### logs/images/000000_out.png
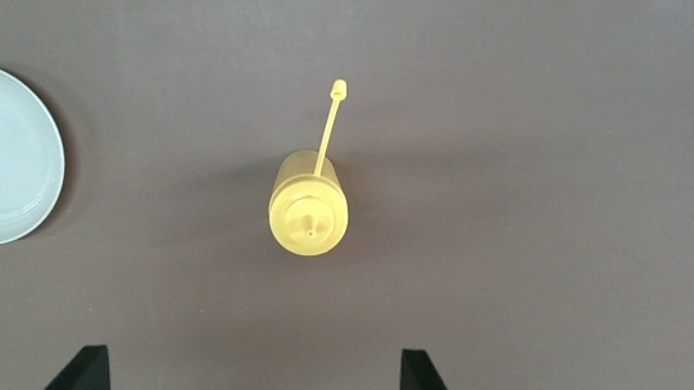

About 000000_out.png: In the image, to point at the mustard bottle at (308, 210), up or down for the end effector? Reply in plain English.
Per the wrist feed, pointing the jaws at the mustard bottle at (308, 210) needs a move up.

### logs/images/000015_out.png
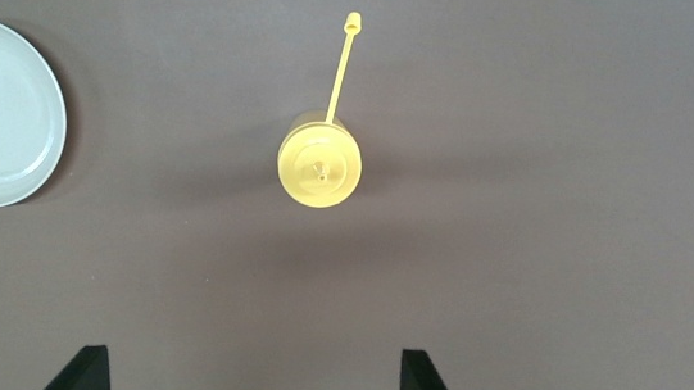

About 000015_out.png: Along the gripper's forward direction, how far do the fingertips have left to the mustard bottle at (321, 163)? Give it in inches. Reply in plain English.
Along where the gripper points, the separation between its tips and the mustard bottle at (321, 163) is 7.9 inches.

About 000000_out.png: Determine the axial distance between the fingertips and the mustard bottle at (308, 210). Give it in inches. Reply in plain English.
Along the tool axis, the mustard bottle at (308, 210) sits beyond the tool tip by 8.5 inches.

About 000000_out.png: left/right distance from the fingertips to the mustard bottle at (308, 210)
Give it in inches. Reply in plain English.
The horizontal offset in the image from the tool tip to the mustard bottle at (308, 210) is 1.0 inches to the right.

